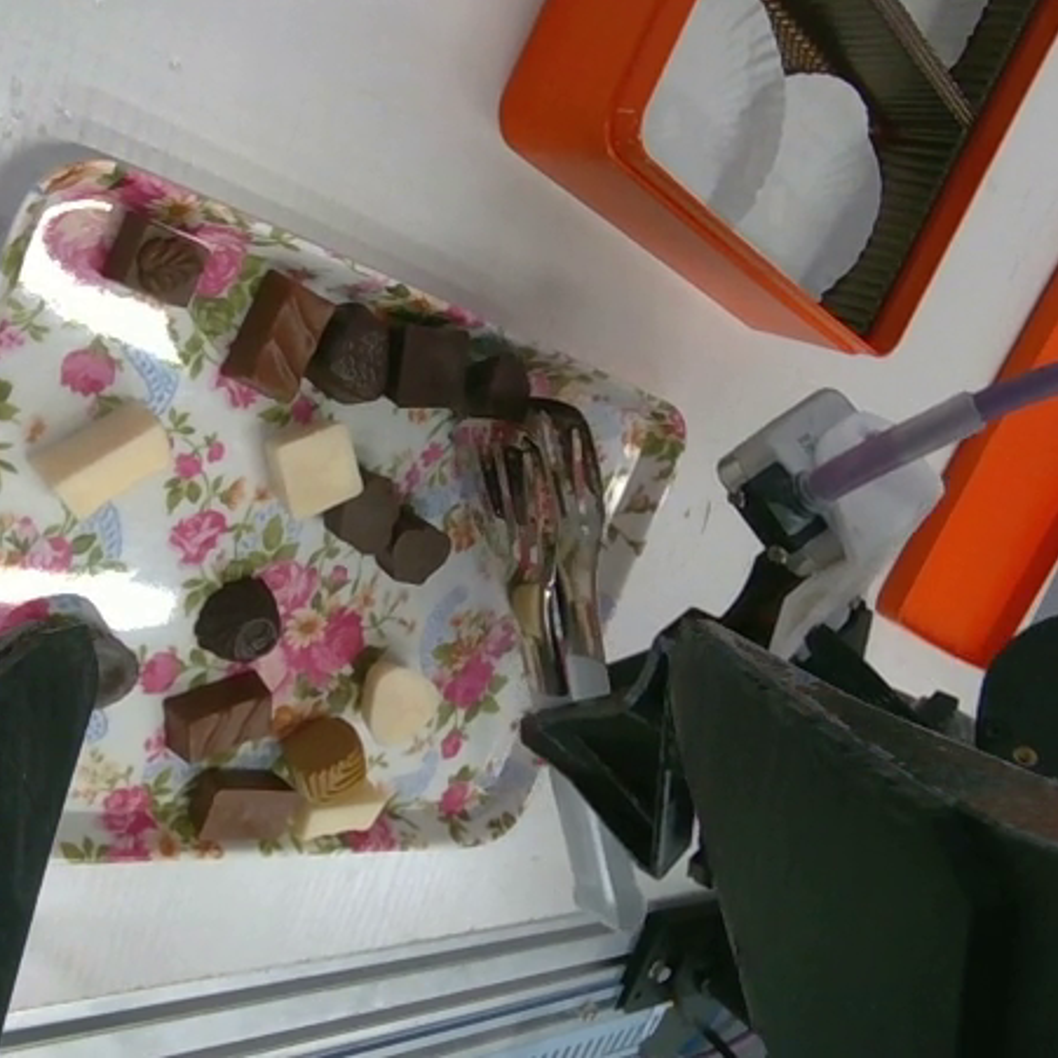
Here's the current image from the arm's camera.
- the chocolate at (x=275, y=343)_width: 23 mm
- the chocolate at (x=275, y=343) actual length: 33 mm
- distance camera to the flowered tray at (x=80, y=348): 289 mm
